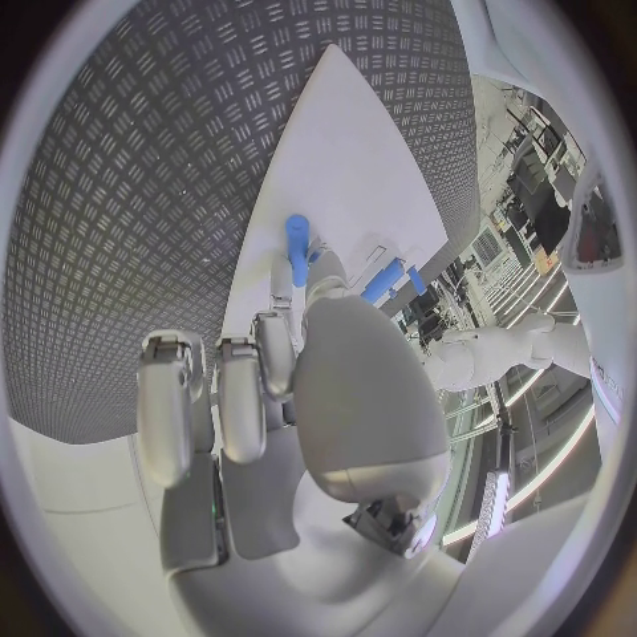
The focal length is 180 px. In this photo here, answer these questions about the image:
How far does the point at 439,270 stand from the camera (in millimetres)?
518

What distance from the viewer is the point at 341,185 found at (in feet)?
0.339

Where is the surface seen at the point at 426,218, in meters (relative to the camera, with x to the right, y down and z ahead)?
(0.148, -0.102, 0.189)

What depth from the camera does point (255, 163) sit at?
0.239ft

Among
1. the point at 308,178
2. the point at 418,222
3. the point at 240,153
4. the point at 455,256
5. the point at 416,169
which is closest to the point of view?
the point at 240,153

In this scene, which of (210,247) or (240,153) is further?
(210,247)

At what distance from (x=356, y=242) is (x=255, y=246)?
9.4 centimetres

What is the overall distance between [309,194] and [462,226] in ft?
1.312

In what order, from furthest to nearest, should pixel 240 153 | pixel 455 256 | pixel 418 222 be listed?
pixel 455 256
pixel 418 222
pixel 240 153

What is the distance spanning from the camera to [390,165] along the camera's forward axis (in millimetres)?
104

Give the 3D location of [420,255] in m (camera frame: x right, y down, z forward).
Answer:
(0.193, -0.089, 0.278)

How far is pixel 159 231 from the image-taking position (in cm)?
6.9

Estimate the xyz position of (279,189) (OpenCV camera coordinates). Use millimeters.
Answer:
(-18, -57, 88)

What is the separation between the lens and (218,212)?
8.2 cm

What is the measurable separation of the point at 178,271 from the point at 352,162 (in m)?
0.121

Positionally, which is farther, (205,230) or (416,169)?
(416,169)

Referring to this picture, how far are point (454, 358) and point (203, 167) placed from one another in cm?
45.3

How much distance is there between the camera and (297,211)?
0.106m

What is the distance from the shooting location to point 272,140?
0.067 metres

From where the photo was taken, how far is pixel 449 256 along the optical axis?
1.462ft

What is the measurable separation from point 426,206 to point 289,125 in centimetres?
18.0

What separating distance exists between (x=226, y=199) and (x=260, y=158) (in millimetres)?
25

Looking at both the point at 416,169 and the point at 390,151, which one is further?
the point at 416,169
